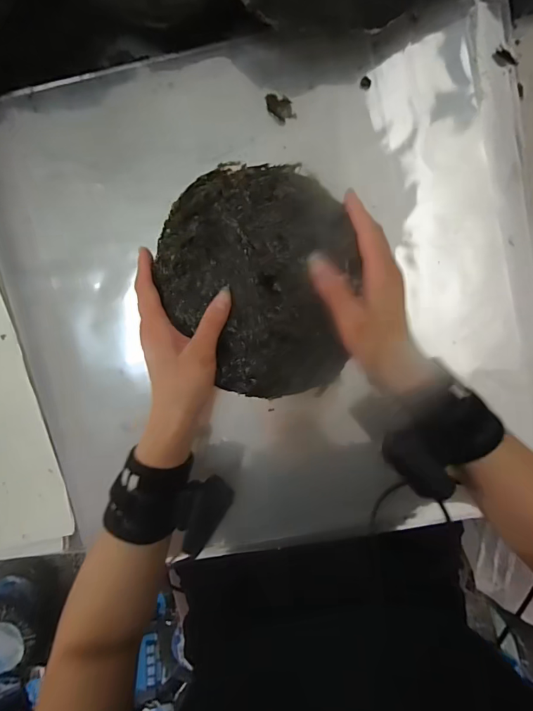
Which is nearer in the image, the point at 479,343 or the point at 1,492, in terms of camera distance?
the point at 479,343

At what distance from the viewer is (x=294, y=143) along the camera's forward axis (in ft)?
1.297

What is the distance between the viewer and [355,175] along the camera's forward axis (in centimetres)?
40.0

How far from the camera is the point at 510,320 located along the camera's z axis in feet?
1.336

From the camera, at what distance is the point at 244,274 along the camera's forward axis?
36.4 centimetres

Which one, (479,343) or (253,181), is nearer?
(253,181)

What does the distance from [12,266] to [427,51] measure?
461 mm

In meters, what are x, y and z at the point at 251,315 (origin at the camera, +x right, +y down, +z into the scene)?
(-0.014, -0.037, 0.366)

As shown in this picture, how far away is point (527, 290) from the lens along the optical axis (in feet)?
1.334

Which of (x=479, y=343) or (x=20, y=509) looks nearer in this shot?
(x=479, y=343)

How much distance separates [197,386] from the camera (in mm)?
328

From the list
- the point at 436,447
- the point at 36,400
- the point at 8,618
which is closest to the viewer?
the point at 436,447

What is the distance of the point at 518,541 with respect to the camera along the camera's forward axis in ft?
1.087

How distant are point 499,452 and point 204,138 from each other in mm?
403

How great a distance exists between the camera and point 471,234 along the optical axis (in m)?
0.395

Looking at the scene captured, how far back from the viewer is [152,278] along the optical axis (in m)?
0.356

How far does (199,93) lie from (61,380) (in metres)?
0.326

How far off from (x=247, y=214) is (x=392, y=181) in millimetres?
156

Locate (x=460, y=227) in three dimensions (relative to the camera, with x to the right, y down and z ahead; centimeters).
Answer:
(19.4, -12.7, 39.6)

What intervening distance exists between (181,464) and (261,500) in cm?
17.4

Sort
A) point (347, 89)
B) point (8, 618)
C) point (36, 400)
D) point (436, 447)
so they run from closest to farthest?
point (436, 447), point (347, 89), point (36, 400), point (8, 618)

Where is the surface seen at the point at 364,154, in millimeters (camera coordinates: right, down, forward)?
(98, -200, 395)

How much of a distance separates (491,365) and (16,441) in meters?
0.516
